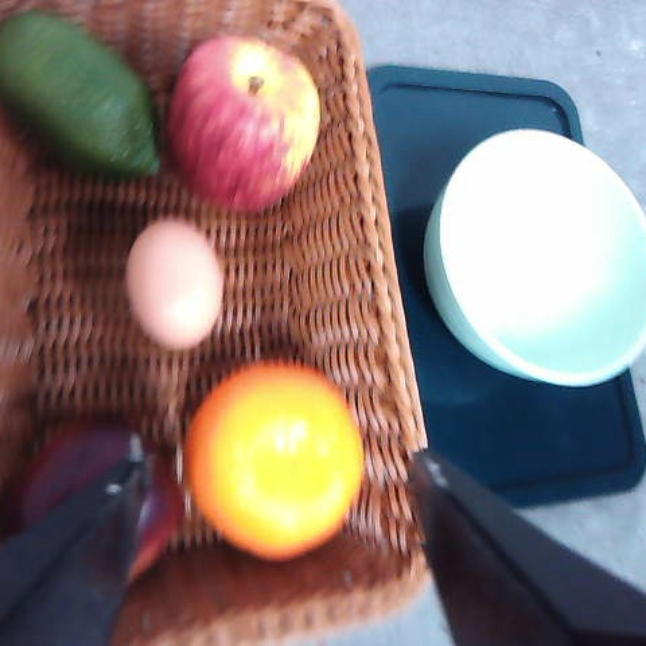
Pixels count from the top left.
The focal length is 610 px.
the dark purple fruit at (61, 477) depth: 223 mm
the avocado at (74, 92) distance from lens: 259 mm
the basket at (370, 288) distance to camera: 291 mm
